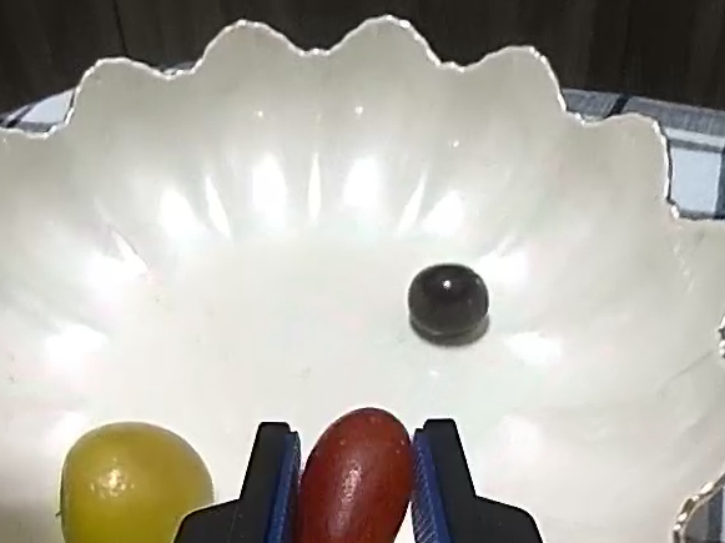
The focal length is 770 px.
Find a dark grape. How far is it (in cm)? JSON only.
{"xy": [447, 303], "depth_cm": 26.5}
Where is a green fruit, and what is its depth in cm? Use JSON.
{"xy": [135, 497], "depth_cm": 18.9}
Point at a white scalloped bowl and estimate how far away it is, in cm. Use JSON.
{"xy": [320, 176], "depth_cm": 32.7}
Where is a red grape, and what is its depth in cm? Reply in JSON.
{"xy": [353, 497], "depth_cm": 10.3}
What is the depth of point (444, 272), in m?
0.267
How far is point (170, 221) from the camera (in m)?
0.316
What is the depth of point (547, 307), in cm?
27.8
